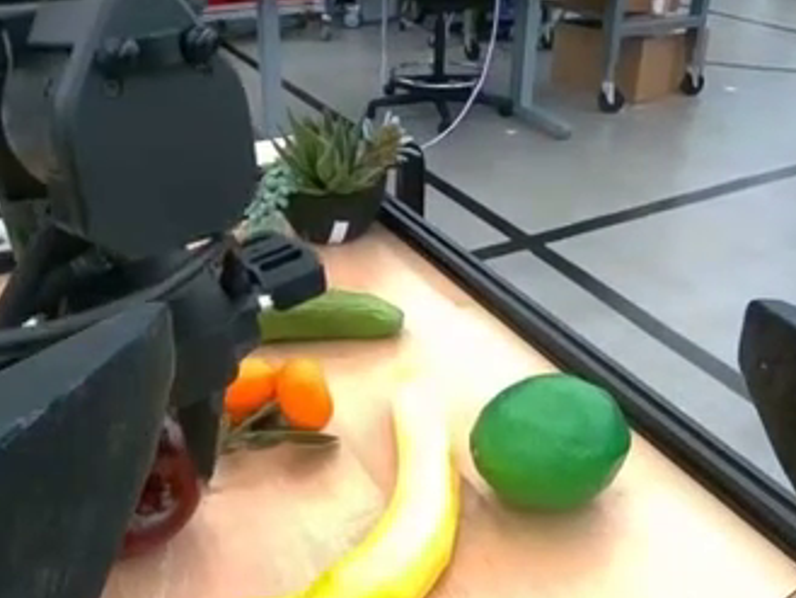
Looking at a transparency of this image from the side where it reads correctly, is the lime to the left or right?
right
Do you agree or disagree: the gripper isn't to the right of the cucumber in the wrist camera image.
disagree
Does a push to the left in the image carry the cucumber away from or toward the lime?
away from
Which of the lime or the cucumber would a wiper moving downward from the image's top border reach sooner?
the cucumber
